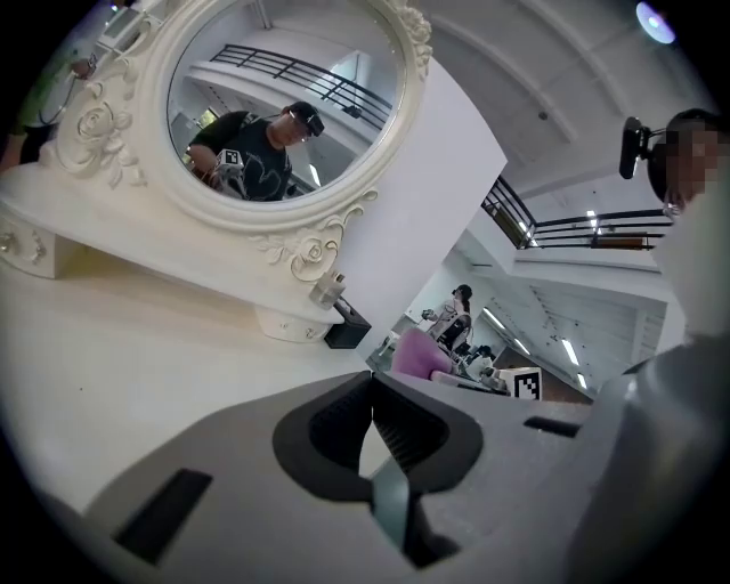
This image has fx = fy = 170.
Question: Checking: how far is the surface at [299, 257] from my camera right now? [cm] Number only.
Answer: 39

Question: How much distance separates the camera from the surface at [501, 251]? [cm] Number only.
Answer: 244

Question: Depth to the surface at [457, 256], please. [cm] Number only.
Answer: 357

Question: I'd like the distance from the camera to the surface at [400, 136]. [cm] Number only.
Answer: 36

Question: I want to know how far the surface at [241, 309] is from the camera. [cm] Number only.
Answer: 33

